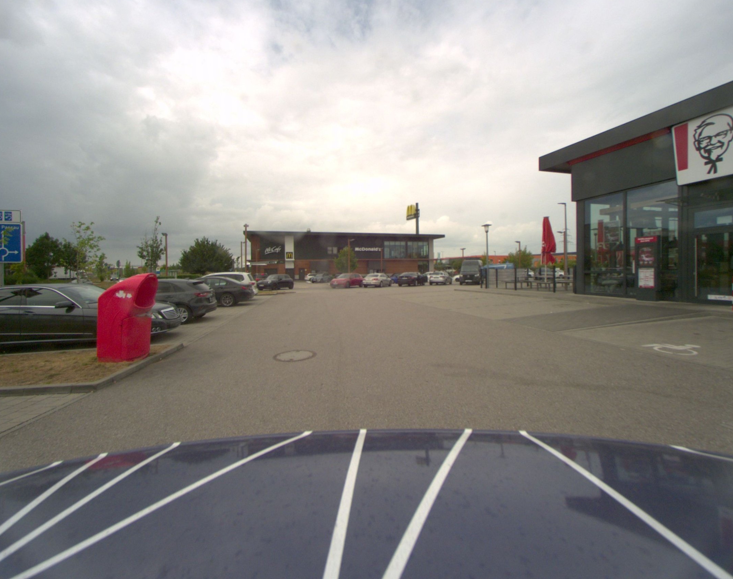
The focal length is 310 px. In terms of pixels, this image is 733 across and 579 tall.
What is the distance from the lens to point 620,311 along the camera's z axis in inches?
377

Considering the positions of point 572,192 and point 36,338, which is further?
point 572,192

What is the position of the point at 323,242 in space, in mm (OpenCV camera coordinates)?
(-8556, -9561, 61393)

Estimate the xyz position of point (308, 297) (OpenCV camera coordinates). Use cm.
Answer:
(-364, 46, 1963)

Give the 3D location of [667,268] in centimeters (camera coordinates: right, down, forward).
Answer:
(1030, -74, 1071)

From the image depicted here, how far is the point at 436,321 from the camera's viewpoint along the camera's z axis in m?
9.59

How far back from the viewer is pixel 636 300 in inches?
444

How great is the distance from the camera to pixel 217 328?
9606mm

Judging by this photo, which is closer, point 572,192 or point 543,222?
point 572,192

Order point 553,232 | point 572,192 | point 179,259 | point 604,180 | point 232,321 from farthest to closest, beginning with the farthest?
1. point 179,259
2. point 553,232
3. point 572,192
4. point 604,180
5. point 232,321

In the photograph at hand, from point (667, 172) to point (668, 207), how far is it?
1449mm

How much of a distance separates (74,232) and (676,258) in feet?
85.1

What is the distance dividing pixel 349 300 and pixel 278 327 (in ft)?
25.0

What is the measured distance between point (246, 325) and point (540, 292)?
14.9 meters

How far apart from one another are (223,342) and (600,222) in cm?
8619

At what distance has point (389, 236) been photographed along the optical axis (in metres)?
65.3

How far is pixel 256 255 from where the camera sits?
58.0 meters

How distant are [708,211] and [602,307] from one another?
3.99 metres

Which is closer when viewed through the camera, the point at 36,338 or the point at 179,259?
the point at 36,338

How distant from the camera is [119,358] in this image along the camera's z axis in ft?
16.9

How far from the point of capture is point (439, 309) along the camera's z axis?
12.0 m

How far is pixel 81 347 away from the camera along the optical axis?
257 inches

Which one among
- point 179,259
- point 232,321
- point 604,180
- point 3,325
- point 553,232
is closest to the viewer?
point 3,325
